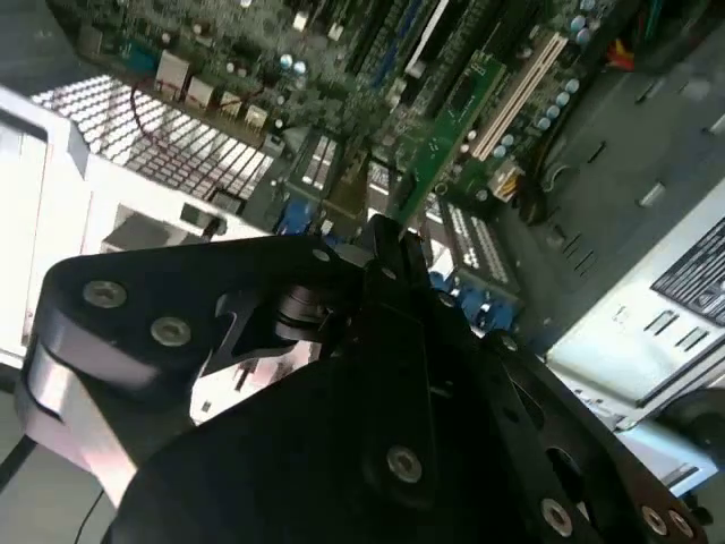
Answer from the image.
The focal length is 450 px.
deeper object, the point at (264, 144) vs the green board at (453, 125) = point at (264, 144)
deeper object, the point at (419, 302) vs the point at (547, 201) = point at (547, 201)
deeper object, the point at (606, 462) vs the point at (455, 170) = point at (455, 170)
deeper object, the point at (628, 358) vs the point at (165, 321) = point at (628, 358)
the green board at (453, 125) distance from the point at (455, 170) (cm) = 16.5
